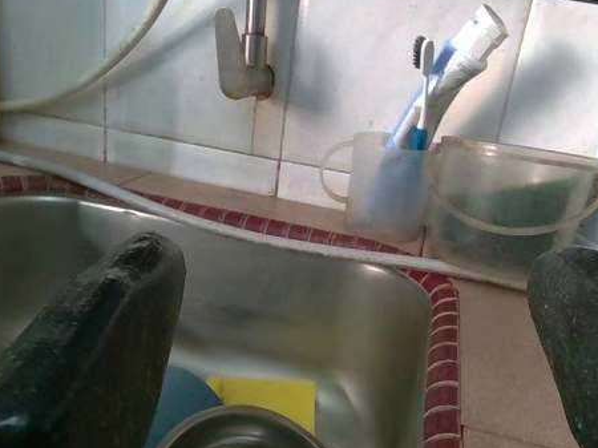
Q1. Taking the point at (505, 210) as the reference, how far behind it is the point at (192, 137) in depth? Tell me briefly.
A1. The point at (192, 137) sits deeper in the scene than the point at (505, 210), by 173 millimeters.

Q2. How far is the point at (419, 109) located from the point at (366, 278)? Tell me briefly.
A2. Between the point at (419, 109) and the point at (366, 278), the distance is 136 millimeters.

Q3. Is the point at (8, 129) further away from the camera than the point at (25, 198)? (yes/no)
A3. yes

Q4. Looking at this photo, what's the depth of the point at (366, 278)? Tell me briefly.
A4. The point at (366, 278) sits 423 millimeters from the camera.

Q5. Less than 840 millimeters between the lens and the point at (419, 109)? (yes/no)
A5. yes

Q6. How far is the point at (254, 364) from where the picture was taken? Tell me briefly.
A6. The distance between the lens and the point at (254, 364) is 479 millimeters.

